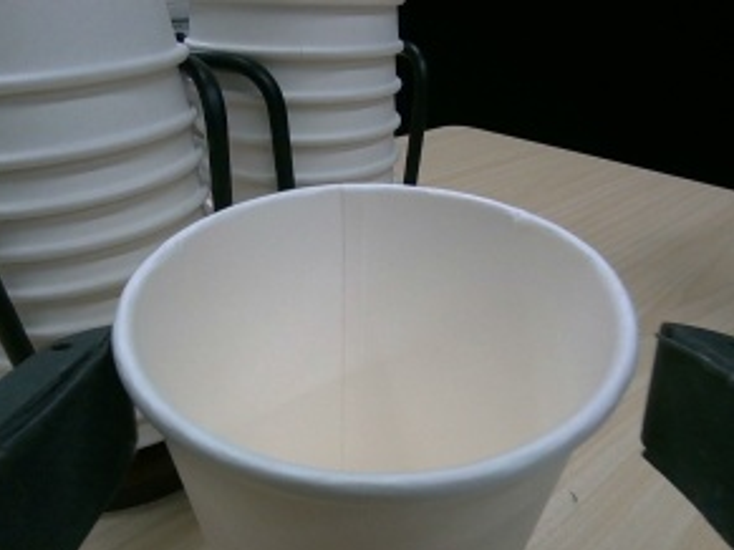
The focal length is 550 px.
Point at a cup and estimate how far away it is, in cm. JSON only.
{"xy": [374, 379], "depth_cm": 14.1}
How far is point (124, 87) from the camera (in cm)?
13.5
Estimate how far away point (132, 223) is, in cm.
14.6
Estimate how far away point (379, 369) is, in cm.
13.9
